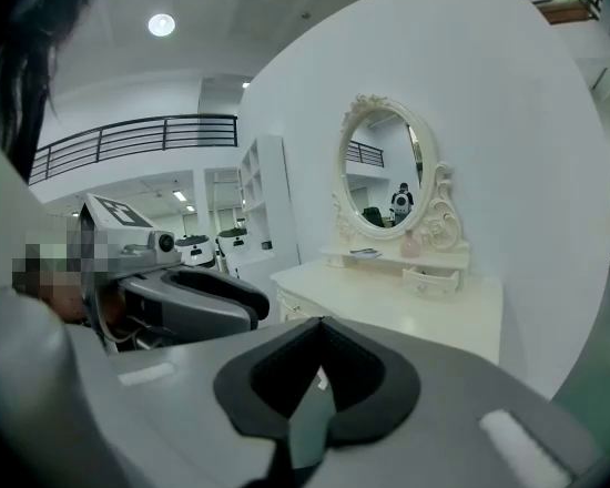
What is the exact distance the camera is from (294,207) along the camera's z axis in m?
1.552

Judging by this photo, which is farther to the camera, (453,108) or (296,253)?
(296,253)

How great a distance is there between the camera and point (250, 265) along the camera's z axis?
1.396 metres

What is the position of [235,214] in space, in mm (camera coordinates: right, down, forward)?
(-2152, -890, 5003)

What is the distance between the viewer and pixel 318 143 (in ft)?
3.421

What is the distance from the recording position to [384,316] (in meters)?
0.415

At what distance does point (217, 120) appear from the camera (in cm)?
317.3

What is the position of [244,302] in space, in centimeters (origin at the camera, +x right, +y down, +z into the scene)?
(-5.2, 5.0, 13.9)

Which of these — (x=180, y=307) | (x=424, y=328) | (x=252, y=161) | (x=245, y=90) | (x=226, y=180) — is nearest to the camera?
(x=180, y=307)

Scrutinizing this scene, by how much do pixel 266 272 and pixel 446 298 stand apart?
1.322 metres

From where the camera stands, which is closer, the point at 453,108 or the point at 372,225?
the point at 453,108

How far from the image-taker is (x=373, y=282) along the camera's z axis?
631 millimetres

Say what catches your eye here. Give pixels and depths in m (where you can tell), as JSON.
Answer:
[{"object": "pink bottle", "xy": [409, 244], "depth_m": 0.546}, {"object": "oval mirror", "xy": [383, 179]}, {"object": "open drawer", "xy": [434, 281], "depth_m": 0.398}, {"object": "blue packet", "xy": [364, 252], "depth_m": 0.735}]

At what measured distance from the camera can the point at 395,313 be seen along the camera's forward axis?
0.414 meters

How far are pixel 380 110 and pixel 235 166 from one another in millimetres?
3411

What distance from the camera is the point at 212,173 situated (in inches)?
136.21

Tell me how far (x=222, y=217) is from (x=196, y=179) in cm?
201.3

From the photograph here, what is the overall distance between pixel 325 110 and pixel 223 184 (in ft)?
13.338
